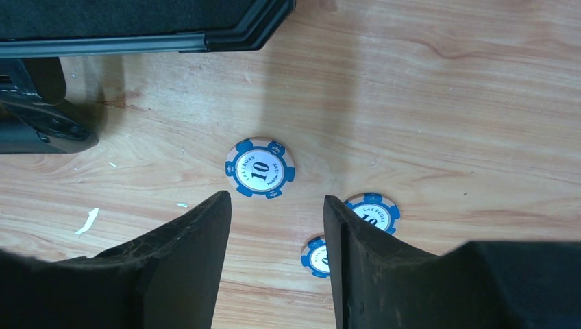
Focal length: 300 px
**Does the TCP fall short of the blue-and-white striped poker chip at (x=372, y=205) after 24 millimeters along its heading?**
No.

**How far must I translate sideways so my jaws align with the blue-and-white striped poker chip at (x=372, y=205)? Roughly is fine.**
Right by 6 centimeters.

